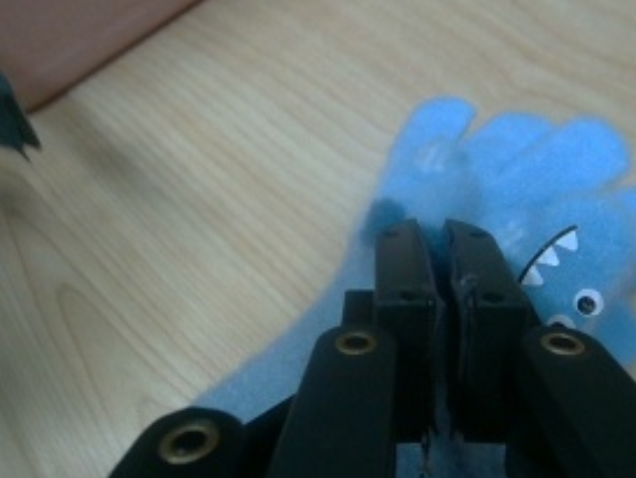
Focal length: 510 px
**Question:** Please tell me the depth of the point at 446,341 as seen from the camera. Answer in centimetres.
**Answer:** It's roughly 8.4 cm from the lens.

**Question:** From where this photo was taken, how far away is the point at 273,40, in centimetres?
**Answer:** That's 24.1 cm.

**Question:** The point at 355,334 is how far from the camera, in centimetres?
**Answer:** 7.3 cm, roughly.

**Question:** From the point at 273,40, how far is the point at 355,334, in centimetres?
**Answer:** Around 20.1 cm.

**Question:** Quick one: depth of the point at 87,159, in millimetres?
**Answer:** 228 mm from the camera.

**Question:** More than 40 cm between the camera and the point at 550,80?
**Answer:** no

